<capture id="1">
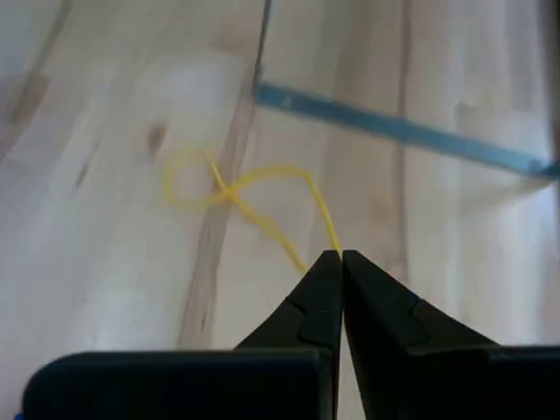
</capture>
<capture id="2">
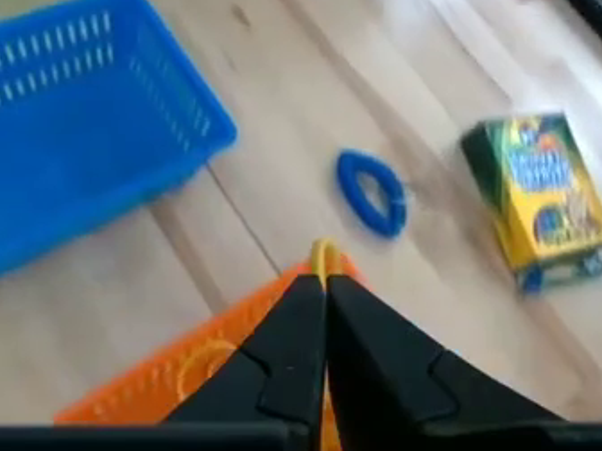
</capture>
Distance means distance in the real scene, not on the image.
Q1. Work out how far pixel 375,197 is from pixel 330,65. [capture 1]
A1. 3.7 inches

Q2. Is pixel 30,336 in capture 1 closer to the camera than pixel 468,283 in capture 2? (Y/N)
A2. Y

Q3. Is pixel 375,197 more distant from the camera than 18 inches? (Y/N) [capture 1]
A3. N

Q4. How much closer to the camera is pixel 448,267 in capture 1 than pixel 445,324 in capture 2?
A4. 5.7 inches

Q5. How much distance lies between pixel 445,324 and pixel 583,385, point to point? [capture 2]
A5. 3.8 inches

